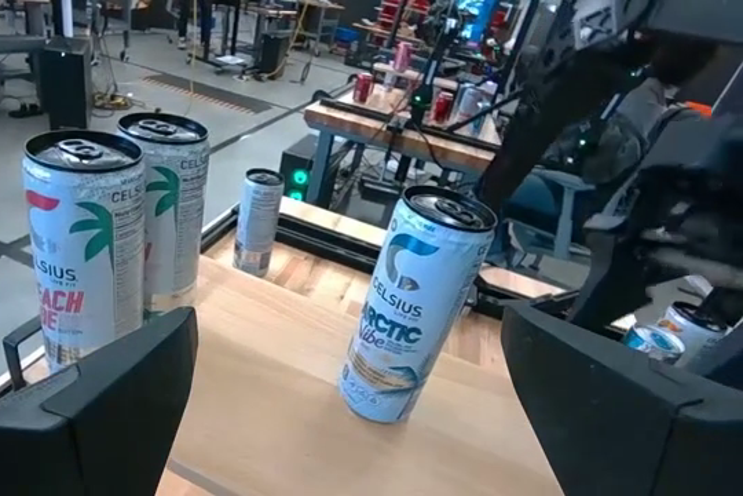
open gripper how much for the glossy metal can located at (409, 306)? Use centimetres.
5.4 cm
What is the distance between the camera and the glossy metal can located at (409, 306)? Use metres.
0.251 m
